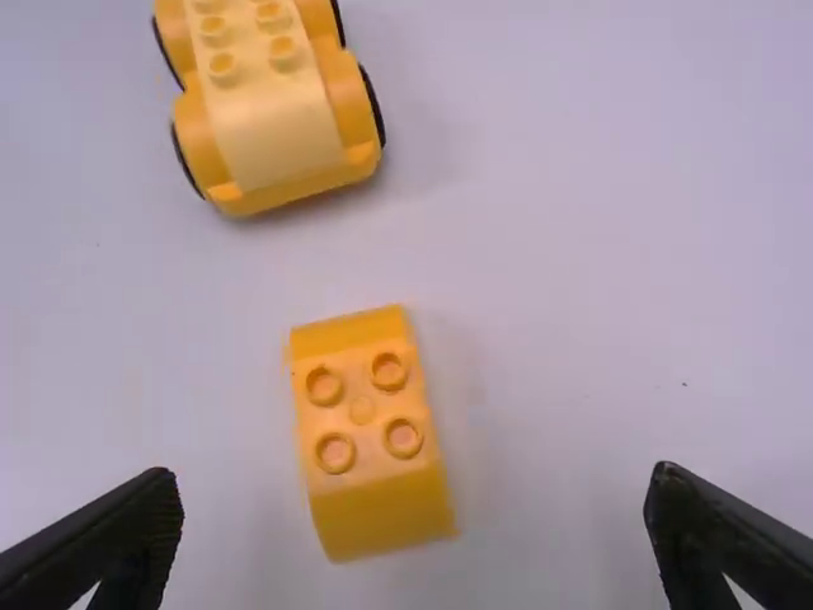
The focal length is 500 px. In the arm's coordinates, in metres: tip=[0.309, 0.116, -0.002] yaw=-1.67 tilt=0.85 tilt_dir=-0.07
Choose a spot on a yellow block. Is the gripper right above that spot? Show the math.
Yellow block: pixel (371, 458)
Going straight down, the gripper lands at: (415, 497)
Gap right in the picture ≈ -0.010 m
Gap up in the picture ≈ 0.008 m
Picture right, in the arm's axes = (cos(yaw), sin(yaw)) = (cos(-1.67), sin(-1.67)) = (-0.099, -0.995)
Picture up, in the arm's axes = (-sin(yaw), cos(yaw)) = (0.995, -0.099)
Move = gap right × picture right + gap up × picture up = -0.010 × (-0.099, -0.995) + 0.008 × (0.995, -0.099) = (0.009, 0.009) m
New position = tip + move = (0.309, 0.116) + (0.009, 0.009) = (0.318, 0.125) m
Length of the move = √(0.009² + 0.009²) = 0.013 m
Lined up (within 0.02 m)? 0.013 < 0.02, so yes
